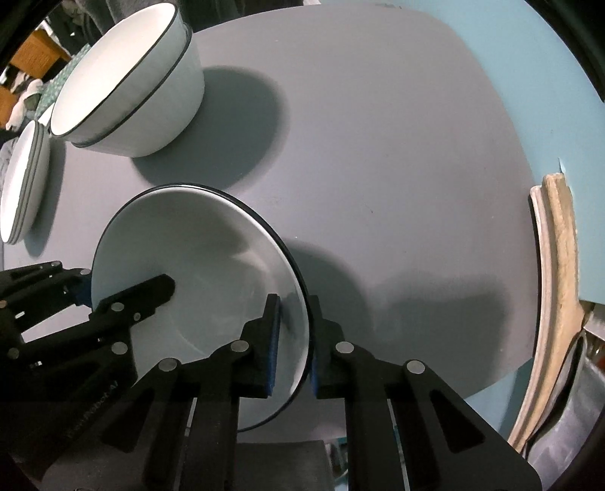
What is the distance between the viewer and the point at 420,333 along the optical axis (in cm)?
13.6

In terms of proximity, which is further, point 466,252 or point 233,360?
point 466,252

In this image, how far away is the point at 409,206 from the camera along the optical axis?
5.47 inches

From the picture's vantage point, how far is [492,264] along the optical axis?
0.433ft

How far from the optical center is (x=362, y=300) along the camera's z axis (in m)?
0.140

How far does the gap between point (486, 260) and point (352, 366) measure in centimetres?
14.9

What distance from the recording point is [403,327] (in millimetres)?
137

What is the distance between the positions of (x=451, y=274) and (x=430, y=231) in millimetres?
35

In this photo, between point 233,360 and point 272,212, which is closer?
point 233,360

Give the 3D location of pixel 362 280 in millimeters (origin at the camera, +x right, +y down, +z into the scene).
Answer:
(43, 23, 140)

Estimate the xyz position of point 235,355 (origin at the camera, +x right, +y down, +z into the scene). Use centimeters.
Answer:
(-1.9, 3.6, 6.8)

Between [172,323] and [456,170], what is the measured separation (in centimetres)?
22.5

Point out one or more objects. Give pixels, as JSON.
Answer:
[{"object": "round grey table", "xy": [378, 151]}]

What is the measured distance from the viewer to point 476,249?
0.439 feet

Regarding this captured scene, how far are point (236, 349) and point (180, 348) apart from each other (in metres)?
0.086

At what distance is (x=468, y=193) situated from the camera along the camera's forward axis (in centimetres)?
13.5

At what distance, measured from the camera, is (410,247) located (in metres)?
0.138
